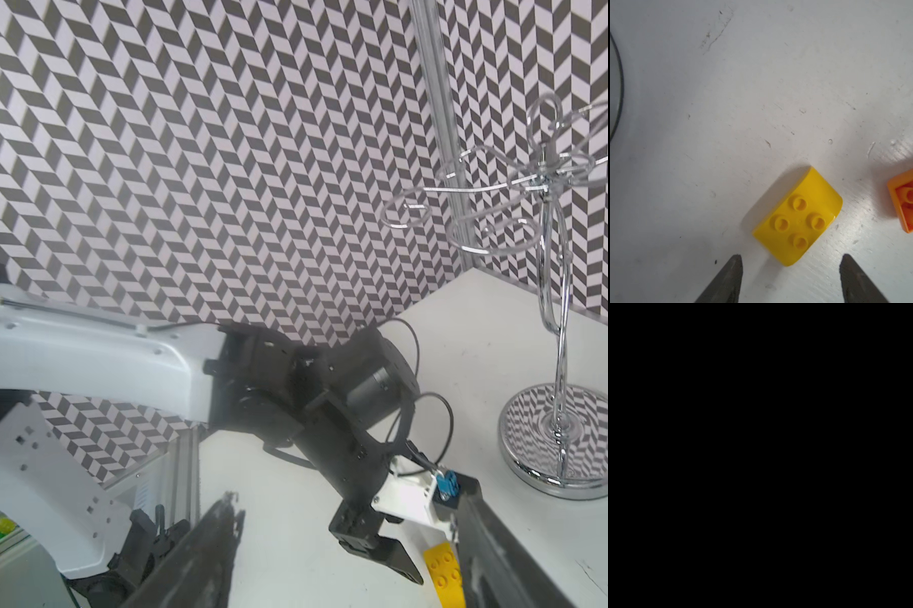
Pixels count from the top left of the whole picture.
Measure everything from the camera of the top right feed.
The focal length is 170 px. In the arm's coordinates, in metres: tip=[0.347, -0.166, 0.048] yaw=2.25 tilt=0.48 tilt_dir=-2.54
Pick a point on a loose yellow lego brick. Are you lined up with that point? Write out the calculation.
Loose yellow lego brick: at (799, 217)
Spot straight below the gripper: (780, 247)
Offset right in the picture ≈ 0.012 m
Offset up in the picture ≈ 0.017 m
Picture right, in the arm's axes = (cos(yaw), sin(yaw)) = (cos(2.25), sin(2.25)) = (-0.628, 0.778)
Picture up, in the arm's axes = (-sin(yaw), cos(yaw)) = (-0.778, -0.628)
Move = offset right × picture right + offset up × picture up = 0.012 × (-0.628, 0.778) + 0.017 × (-0.778, -0.628) = (-0.021, -0.001) m
Target = tip + move = (0.347, -0.166) + (-0.021, -0.001) = (0.326, -0.167) m
Length of the move = √((-0.021)² + (-0.001)²) = 0.021 m
Lined up (within 0.02 m)? 0.021 ≥ 0.02, so no
